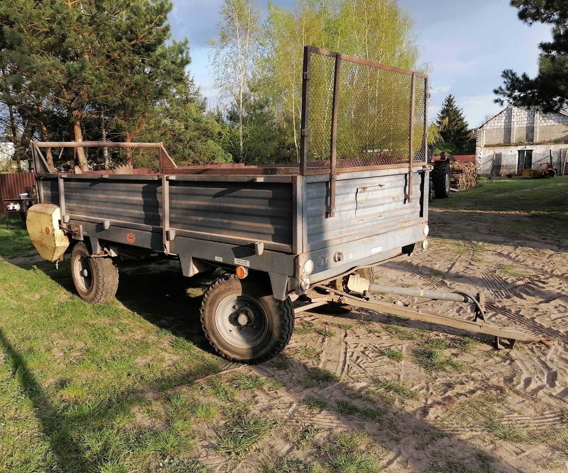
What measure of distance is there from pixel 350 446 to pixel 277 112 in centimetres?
2078

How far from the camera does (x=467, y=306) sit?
5.29 metres

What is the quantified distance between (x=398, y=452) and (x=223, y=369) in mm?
1622

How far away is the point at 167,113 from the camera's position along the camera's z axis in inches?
527

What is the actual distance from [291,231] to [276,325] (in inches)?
32.9

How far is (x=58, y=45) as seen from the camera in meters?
10.0

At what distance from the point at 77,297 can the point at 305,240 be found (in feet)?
12.8

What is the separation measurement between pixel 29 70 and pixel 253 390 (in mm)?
9106

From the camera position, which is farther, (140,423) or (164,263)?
(164,263)

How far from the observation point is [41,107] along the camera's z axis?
11.7 metres

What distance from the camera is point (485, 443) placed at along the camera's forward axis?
276cm

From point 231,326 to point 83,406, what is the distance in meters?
1.27

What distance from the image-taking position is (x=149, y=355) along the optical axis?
4.07 meters

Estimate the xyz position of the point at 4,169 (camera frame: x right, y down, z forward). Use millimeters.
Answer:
(-10736, -2585, 17250)

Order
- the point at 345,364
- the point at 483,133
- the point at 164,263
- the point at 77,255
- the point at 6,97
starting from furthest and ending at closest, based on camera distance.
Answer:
1. the point at 483,133
2. the point at 6,97
3. the point at 164,263
4. the point at 77,255
5. the point at 345,364

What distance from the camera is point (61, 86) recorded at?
10148mm

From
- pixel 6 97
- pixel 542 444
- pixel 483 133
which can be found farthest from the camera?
pixel 483 133

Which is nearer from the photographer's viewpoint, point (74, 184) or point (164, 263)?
point (74, 184)

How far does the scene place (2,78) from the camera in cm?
968

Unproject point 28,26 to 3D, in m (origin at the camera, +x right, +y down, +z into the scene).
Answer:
(-5.40, -4.43, 9.49)

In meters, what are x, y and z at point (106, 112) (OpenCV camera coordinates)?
(-4.82, -3.37, 12.20)

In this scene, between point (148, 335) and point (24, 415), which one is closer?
point (24, 415)

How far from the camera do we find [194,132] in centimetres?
1441
